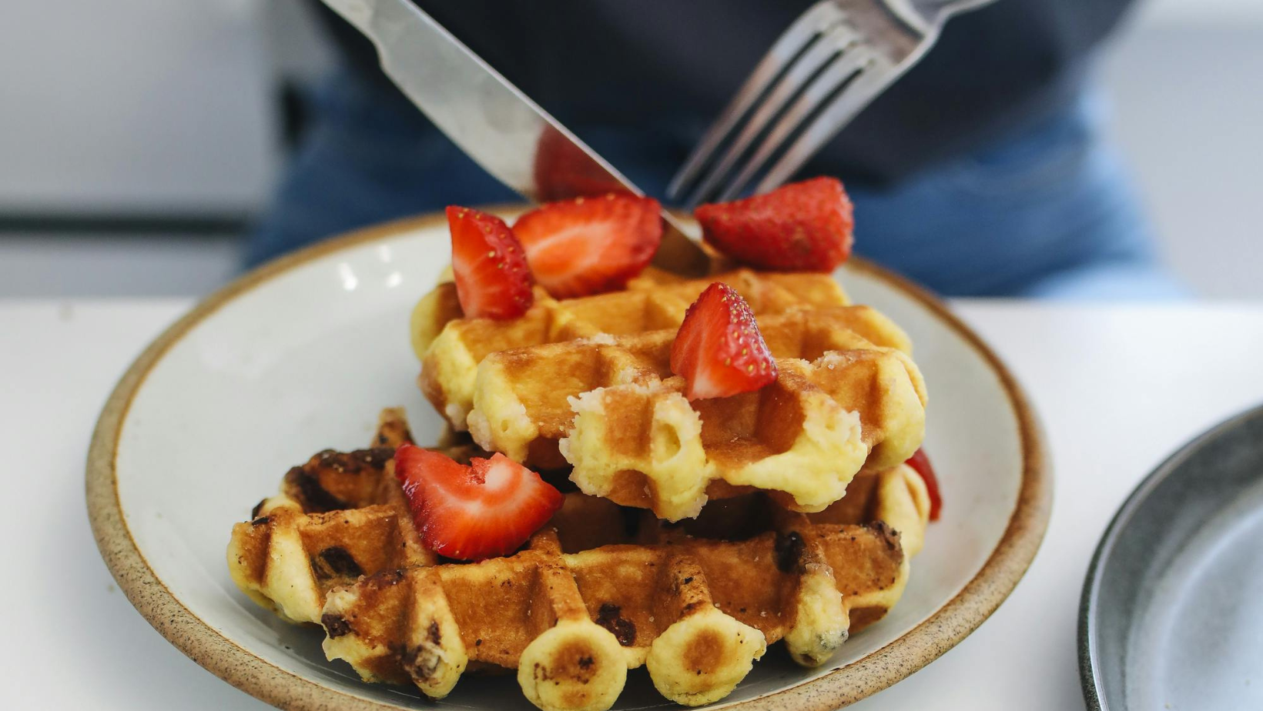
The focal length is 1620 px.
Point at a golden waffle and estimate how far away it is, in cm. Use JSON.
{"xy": [718, 431], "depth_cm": 31.5}
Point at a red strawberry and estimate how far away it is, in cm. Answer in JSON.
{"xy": [473, 503], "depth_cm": 31.2}
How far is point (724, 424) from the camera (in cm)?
31.6
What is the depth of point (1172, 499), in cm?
35.8
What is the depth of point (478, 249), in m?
0.336
